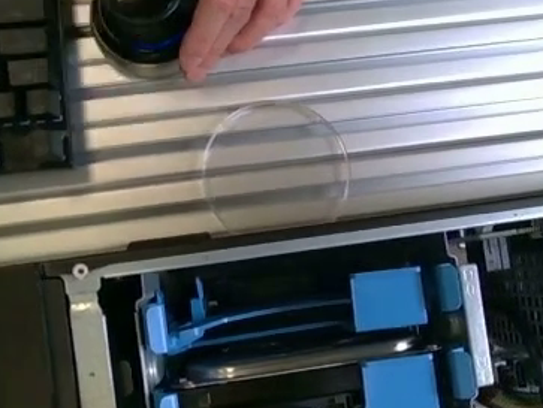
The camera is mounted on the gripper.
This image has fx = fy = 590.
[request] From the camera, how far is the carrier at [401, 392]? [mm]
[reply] The distance from the camera to the carrier at [401, 392] is 205 mm.
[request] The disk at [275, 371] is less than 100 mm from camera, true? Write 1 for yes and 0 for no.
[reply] 0
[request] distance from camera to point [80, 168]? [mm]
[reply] Point [80, 168] has a depth from the camera of 370 mm.
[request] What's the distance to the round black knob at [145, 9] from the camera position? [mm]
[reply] The z-distance from the camera to the round black knob at [145, 9] is 338 mm.
